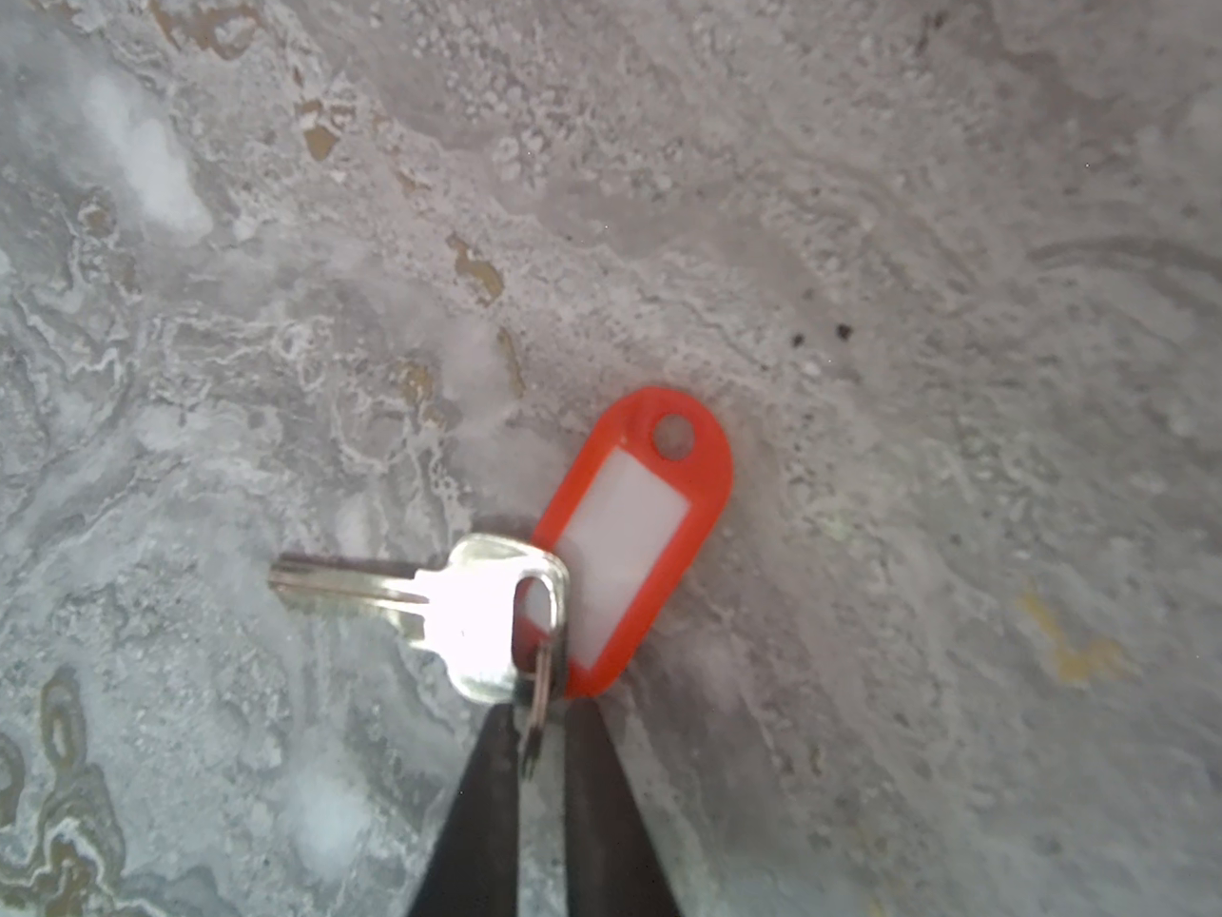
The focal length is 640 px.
To get the red-orange tag over to the key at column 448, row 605, would it have to go right or left in the image? left
Is the red-orange tag less broad than 10 millimetres? nope
